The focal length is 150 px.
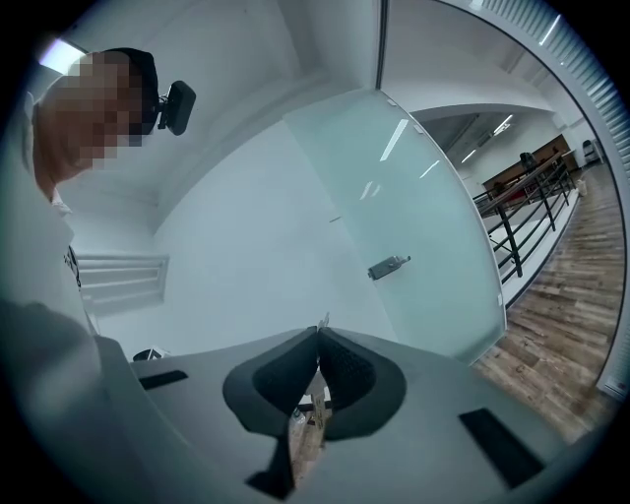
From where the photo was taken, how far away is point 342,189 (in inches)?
33.02

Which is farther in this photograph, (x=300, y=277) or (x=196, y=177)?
(x=196, y=177)

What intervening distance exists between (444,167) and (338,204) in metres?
0.80

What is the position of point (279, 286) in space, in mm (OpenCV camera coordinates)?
(-248, 228, 937)

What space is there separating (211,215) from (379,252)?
54.18 inches

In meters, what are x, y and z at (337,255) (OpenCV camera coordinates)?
(0.117, 0.020, 0.856)

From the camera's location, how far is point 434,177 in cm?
74.7

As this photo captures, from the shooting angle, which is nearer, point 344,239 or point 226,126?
point 344,239

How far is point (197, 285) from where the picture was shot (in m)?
1.13

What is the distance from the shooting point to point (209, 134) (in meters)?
1.29

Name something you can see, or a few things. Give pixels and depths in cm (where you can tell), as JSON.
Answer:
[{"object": "handle", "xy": [389, 265], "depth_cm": 73.6}, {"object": "small key", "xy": [322, 322]}]

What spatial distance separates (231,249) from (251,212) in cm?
32.5

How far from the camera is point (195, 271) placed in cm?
114.5

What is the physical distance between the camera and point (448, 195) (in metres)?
0.73

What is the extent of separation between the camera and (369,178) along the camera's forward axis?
0.81 m

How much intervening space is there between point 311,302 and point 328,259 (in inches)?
11.22

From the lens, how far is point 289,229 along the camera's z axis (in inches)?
37.31
